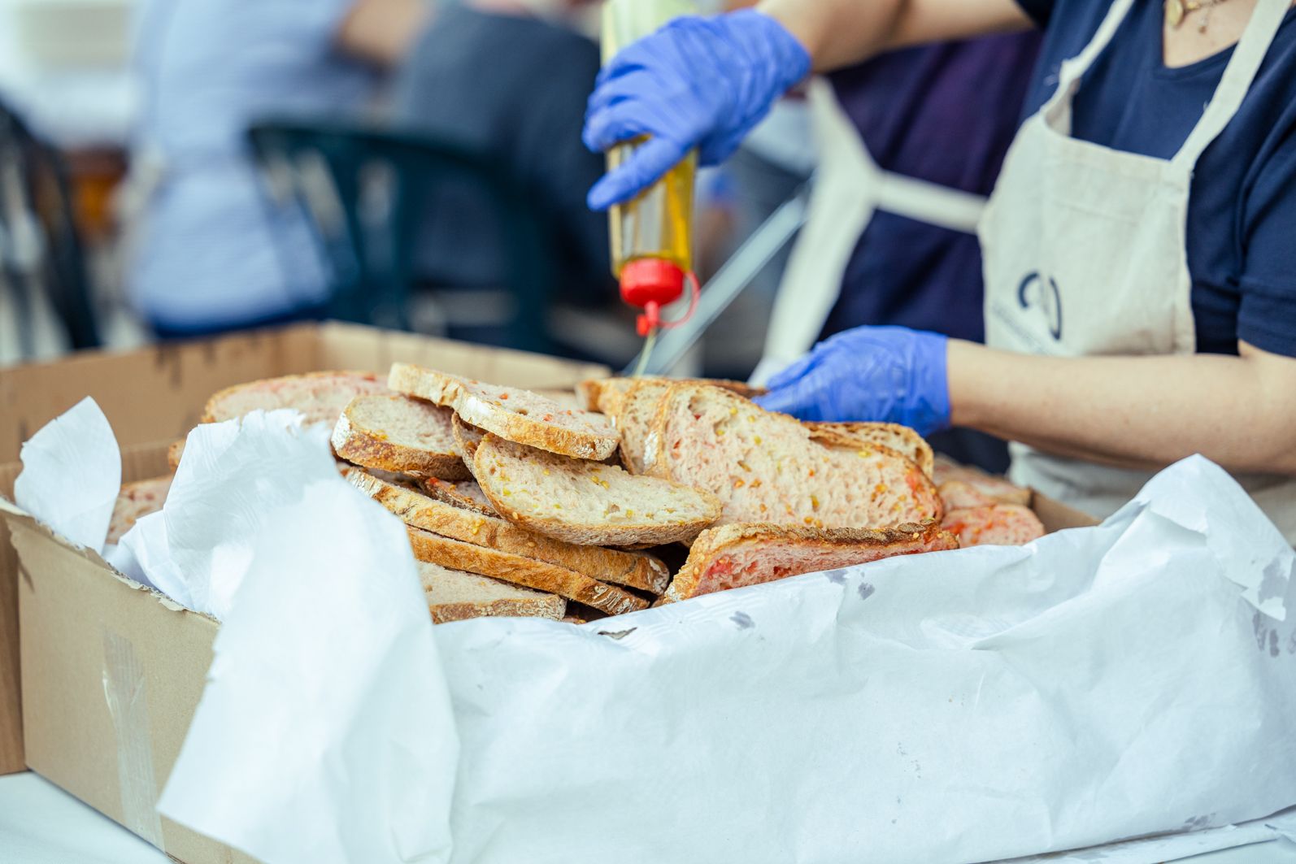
measured depth of the stack of bread slices at <619, 486>:
0.95 m
depth to the spot at <647, 633>:
0.80 m
the blue nitrile glove at <689, 95> observed depth:
1.14 m
the spot at <801, 445> depth from viewpoint:
1.00 m
depth reading for the spot at <1191, 735>:
0.86 m
the spot at <1272, 427> z-depth:
0.99 m
